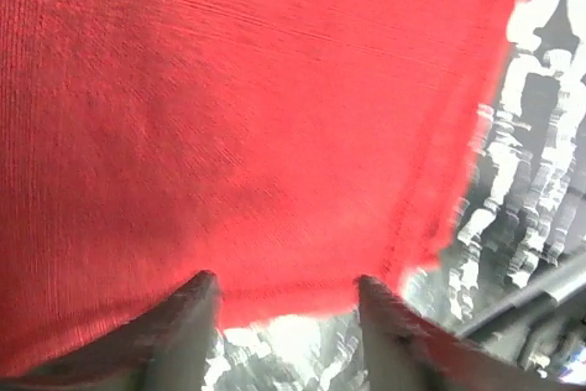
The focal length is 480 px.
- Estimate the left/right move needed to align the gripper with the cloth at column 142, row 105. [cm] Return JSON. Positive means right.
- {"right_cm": -3.8}
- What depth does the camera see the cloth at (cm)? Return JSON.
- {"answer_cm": 12.5}
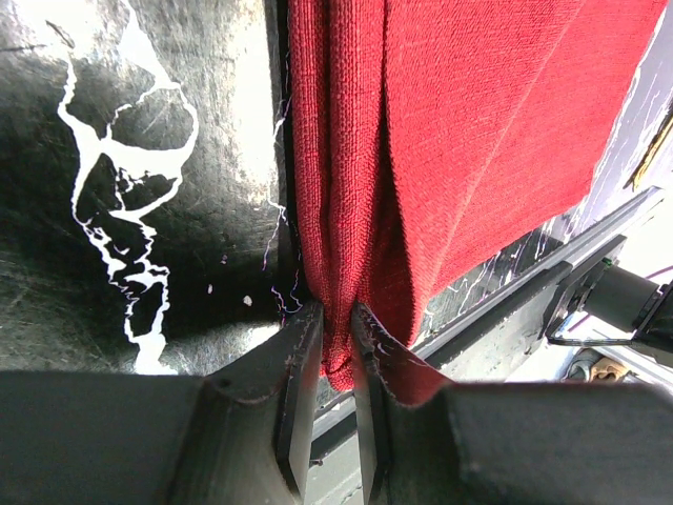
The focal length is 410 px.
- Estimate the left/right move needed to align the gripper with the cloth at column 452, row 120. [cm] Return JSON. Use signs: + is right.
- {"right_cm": 4.3}
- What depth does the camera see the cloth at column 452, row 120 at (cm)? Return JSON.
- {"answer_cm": 14.7}
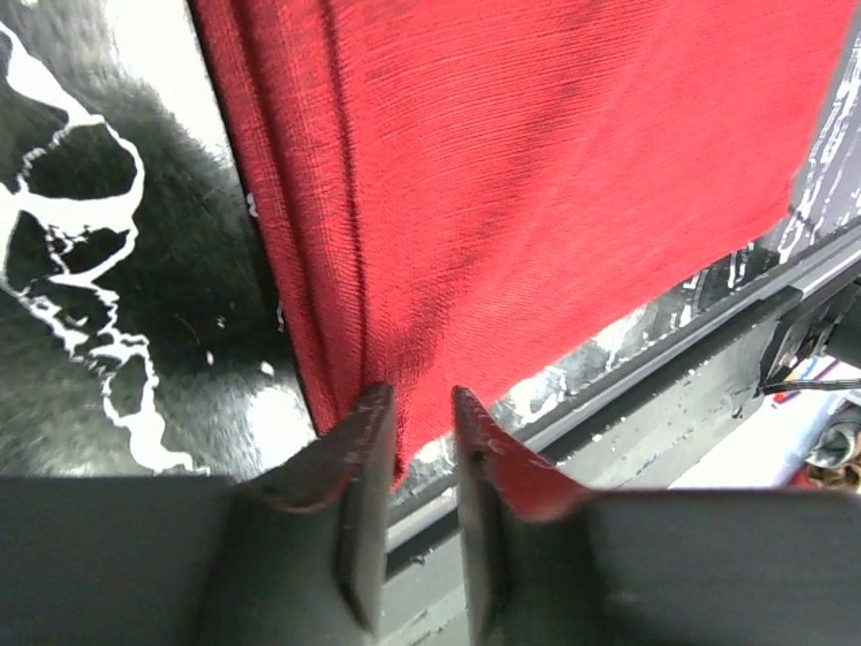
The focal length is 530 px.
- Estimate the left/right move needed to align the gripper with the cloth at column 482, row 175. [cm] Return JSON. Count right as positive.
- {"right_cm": 1.5}
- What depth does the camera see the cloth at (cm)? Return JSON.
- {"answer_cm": 14.0}
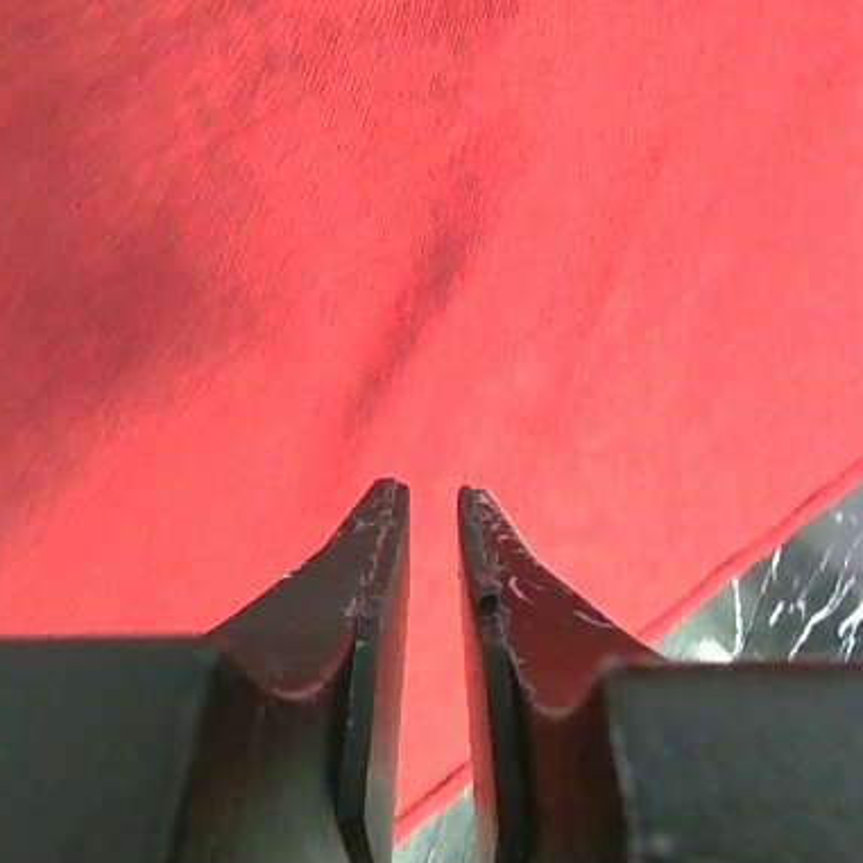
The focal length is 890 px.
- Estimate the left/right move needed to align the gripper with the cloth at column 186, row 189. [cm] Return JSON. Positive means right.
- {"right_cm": -4.6}
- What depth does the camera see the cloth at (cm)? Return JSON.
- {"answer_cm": 16.0}
